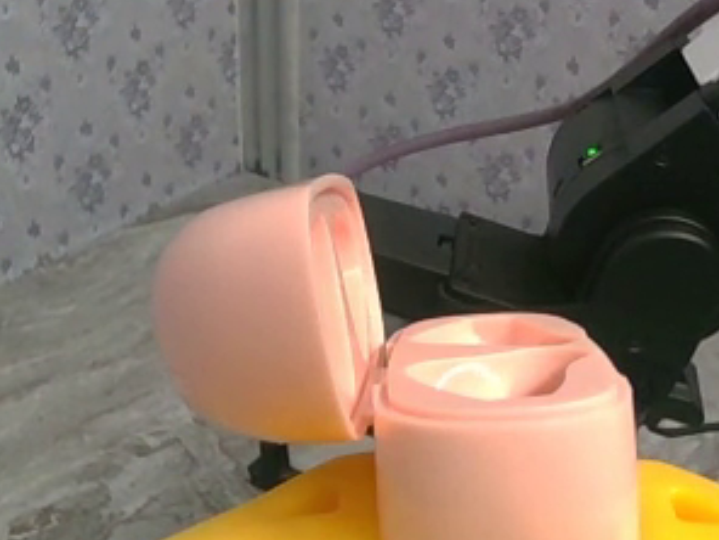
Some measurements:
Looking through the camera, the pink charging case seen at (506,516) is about 3 inches away.
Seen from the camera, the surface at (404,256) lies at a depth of 11 inches.
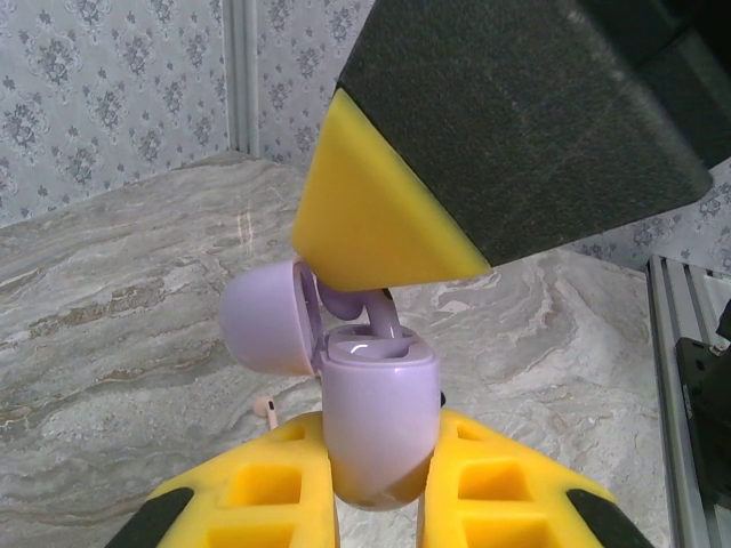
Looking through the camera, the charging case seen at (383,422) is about 3 inches away.
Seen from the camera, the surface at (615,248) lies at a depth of 26 inches.
